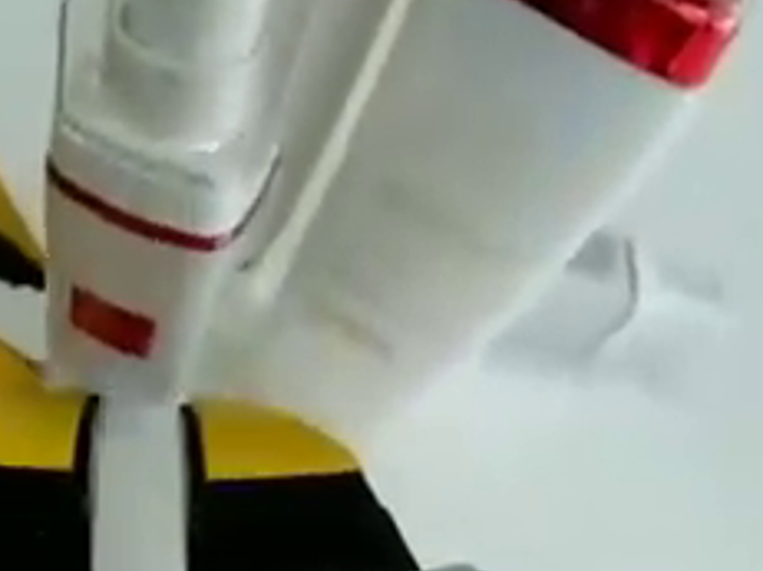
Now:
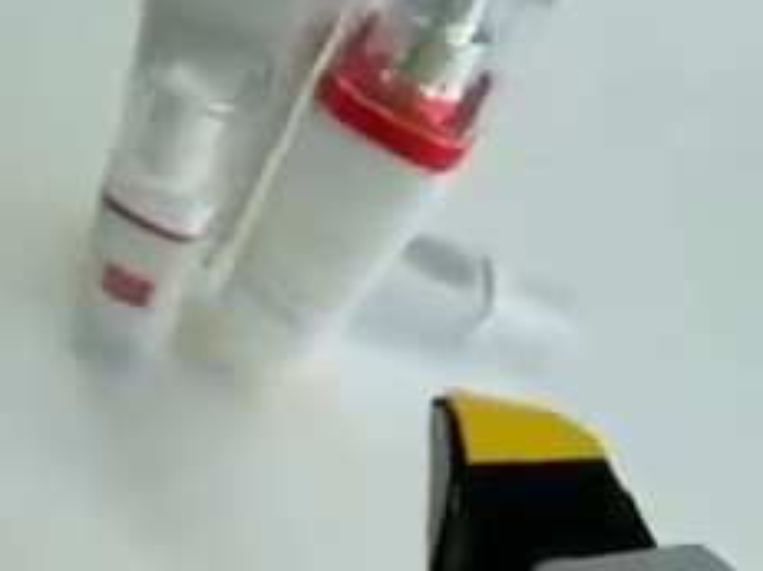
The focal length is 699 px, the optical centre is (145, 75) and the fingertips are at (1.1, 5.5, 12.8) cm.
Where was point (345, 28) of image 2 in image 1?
out of view
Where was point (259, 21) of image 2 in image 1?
out of view
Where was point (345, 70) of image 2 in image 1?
out of view
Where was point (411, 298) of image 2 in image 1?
[558, 300]
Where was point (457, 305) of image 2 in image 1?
[600, 303]
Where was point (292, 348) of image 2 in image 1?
[391, 388]
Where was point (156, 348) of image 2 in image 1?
[168, 416]
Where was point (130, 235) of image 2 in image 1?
[110, 240]
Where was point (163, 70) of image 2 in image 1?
out of view
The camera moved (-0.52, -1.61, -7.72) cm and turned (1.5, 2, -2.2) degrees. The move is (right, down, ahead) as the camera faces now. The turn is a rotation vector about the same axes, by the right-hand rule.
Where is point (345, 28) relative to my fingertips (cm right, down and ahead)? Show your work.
Same point in image 1: out of view, so can't triangulate
Depth by eye: about 15.6 cm
Right of the camera = (x - centre x) * depth / focal length = (345 - 145) * 15.6 / 699 = 4.5 cm
Down from the camera = (y - centre y) * depth / focal length = (28 - 75) * 15.6 / 699 = -1.0 cm
From the fingertips = (right, down, depth) - fingertips = (4.5, -1.0, 15.6) - (1.1, 5.5, 12.8) = (3.4, -6.5, 2.8) cm
Is that point where the fingertips would close? no
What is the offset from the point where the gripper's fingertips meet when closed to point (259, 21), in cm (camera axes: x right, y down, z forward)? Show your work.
Same point in image 1: out of view, so can't triangulate
Depth by eye: about 16.1 cm
Right of the camera = (x - centre x) * depth / focal length = (259 - 145) * 16.1 / 699 = 2.6 cm
Down from the camera = (y - centre y) * depth / focal length = (21 - 75) * 16.1 / 699 = -1.2 cm
From the fingertips = (right, down, depth) - fingertips = (2.6, -1.2, 16.1) - (1.1, 5.5, 12.8) = (1.5, -6.7, 3.3) cm
Is that point where the fingertips would close? no
